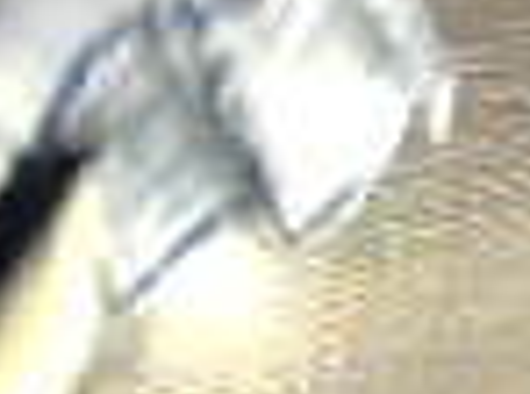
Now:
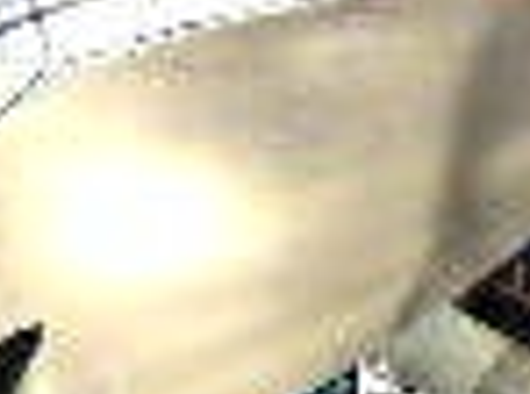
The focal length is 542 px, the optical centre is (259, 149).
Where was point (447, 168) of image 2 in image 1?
out of view
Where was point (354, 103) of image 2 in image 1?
out of view
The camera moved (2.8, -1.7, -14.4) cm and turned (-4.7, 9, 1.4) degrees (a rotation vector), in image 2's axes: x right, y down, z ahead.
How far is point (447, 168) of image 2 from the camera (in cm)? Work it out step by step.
Same point in image 1: out of view, so can't triangulate
Depth ≈ 35.9 cm
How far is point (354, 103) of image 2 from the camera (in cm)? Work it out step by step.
Same point in image 1: out of view, so can't triangulate
Depth ≈ 28.1 cm
